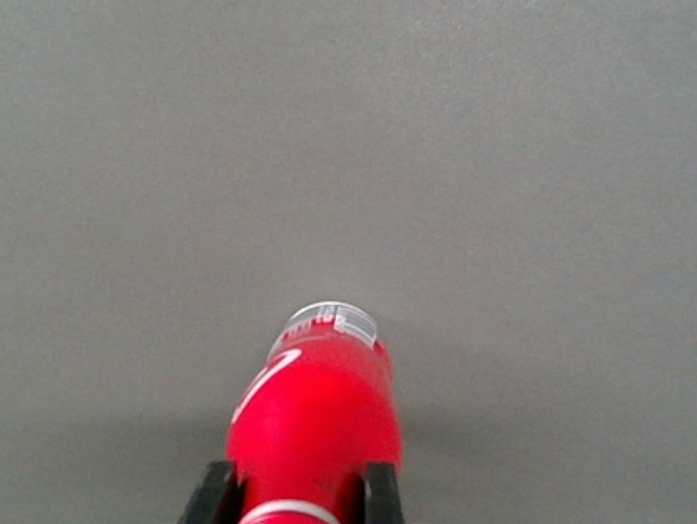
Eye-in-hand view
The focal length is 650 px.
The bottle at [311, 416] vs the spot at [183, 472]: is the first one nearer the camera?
yes

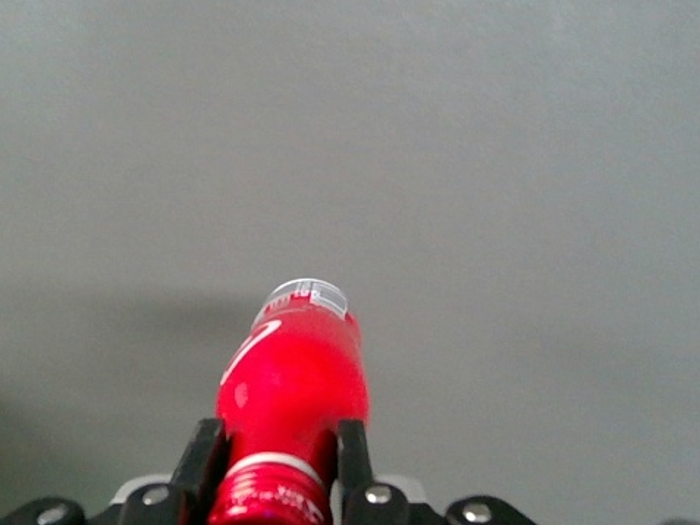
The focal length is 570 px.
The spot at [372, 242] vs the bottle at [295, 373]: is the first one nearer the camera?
no

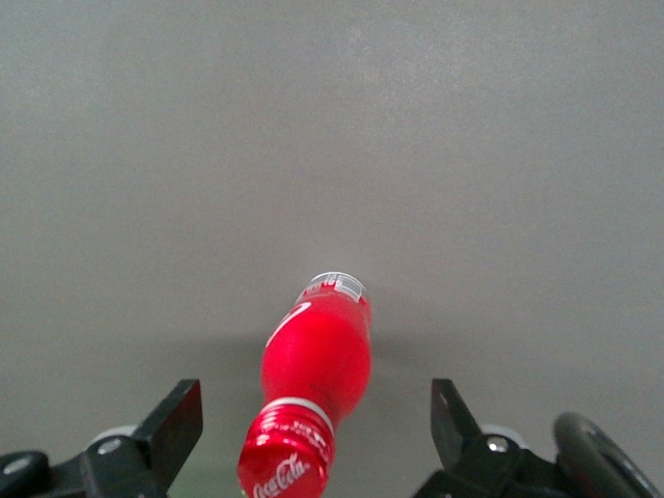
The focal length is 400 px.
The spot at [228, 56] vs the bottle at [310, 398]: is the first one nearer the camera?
no

